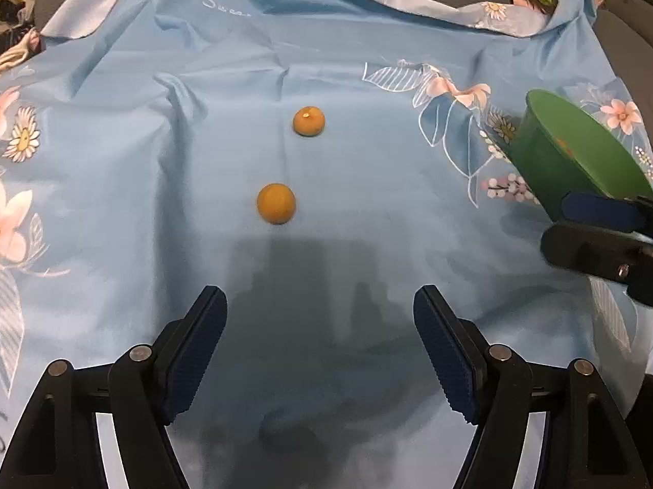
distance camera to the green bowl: 20 centimeters
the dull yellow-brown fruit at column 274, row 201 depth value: 20 centimeters
